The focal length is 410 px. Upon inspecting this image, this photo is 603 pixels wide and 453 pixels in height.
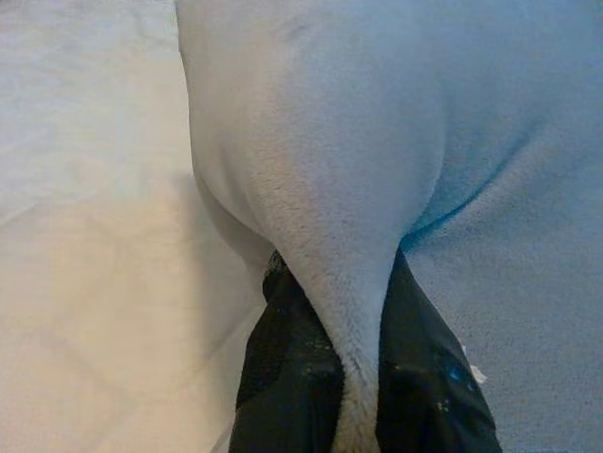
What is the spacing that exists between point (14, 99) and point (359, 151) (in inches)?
24.37

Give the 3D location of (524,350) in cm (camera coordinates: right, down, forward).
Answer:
(5.0, 2.8, 9.0)

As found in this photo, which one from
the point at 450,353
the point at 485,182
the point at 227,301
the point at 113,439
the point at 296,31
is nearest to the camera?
the point at 450,353

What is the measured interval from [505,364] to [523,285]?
24 mm

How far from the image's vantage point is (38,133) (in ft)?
1.59

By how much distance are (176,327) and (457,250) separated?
263 mm

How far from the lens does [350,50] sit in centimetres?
7.7

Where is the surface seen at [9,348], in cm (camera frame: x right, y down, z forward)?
(-20.7, 8.7, 29.2)

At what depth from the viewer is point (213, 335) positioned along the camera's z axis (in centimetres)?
31.5

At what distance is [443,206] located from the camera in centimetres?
10.3

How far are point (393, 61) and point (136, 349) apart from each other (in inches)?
11.29

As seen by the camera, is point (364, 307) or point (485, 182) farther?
point (485, 182)

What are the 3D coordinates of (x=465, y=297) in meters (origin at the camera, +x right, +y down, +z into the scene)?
(0.040, 0.017, 0.099)

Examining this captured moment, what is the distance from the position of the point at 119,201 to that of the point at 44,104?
0.23 m

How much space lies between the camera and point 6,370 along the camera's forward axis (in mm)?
280

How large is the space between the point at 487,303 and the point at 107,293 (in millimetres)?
313

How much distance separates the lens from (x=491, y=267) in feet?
0.34

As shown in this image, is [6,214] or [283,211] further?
[6,214]

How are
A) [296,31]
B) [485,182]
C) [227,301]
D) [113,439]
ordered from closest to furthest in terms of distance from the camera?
[296,31], [485,182], [113,439], [227,301]

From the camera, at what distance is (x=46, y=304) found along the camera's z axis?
0.32m

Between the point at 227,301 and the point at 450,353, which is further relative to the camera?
the point at 227,301

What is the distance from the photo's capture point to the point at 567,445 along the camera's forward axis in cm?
7.9

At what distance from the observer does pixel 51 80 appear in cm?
57.7
